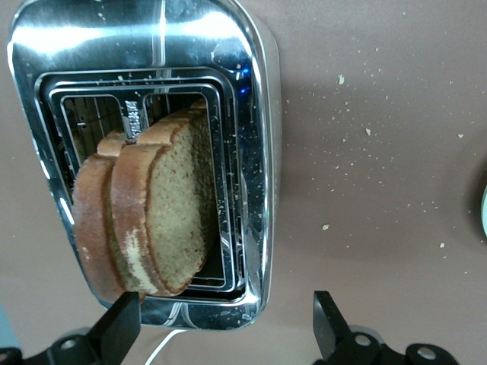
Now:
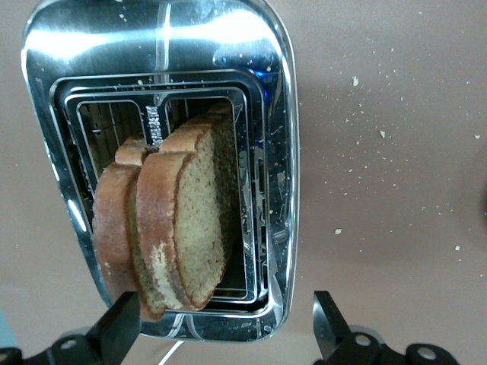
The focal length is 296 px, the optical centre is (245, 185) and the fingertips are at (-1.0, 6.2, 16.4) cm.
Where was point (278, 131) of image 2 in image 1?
[249, 126]
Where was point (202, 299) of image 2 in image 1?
[178, 285]
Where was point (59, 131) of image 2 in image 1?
[45, 123]
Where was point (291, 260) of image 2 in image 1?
[267, 251]
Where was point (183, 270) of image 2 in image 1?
[156, 255]
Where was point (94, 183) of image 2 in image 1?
[76, 173]
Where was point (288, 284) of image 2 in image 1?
[264, 274]
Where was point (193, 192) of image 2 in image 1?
[168, 182]
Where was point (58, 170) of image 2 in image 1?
[44, 161]
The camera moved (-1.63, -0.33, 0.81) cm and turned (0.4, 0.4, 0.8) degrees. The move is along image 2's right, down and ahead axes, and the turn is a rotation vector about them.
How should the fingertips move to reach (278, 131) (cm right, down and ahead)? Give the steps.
Match in image 1: (249, 126)
Lens distortion: small
Corrected for the turn = (249, 126) rotated by (-0.4, -0.4, -0.8) degrees = (246, 128)
Shift in x = 246 - 278 = -32 px
Pixels from centre = 246 - 245 = 1 px
Depth = (focal length · move right - pixels from centre · move ahead) / shift = (296 · (-1.63) - 1 · 0.81) / (-32) = (-482.48 - 0.81) / (-32) = -483.29 / (-32) = 15.1 cm
Right of the camera = (x - centre x) · depth / focal length = (278 - 245) · 15.1 / 296 = 1.7 cm
Down from the camera = (y - centre y) · depth / focal length = (131 - 185) · 15.1 / 296 = -2.8 cm
Offset = (right, down, depth) - fingertips = (1.7, -2.8, 15.1) - (-1.0, 6.2, 16.4) = (2.7, -9.0, -1.3) cm
Is that point where the fingertips would close? no
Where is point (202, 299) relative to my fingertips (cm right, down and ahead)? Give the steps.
Match in image 1: (178, 285)
Lens distortion: small
Corrected for the turn = (178, 285) rotated by (-0.4, -0.4, -0.8) degrees = (177, 288)
Shift in x = 177 - 202 = -25 px
Pixels from centre = 177 - 245 = -68 px
Depth = (focal length · move right - pixels from centre · move ahead) / shift = (296 · (-1.63) - (-68) · 0.81) / (-25) = (-482.48 - (-55.08)) / (-25) = -427.4 / (-25) = 17.1 cm
Right of the camera = (x - centre x) · depth / focal length = (202 - 245) · 17.1 / 296 = -2.5 cm
Down from the camera = (y - centre y) · depth / focal length = (299 - 185) · 17.1 / 296 = 6.6 cm
Offset = (right, down, depth) - fingertips = (-2.5, 6.6, 17.1) - (-1.0, 6.2, 16.4) = (-1.5, 0.4, 0.7) cm
Is that point where the fingertips would close? maybe
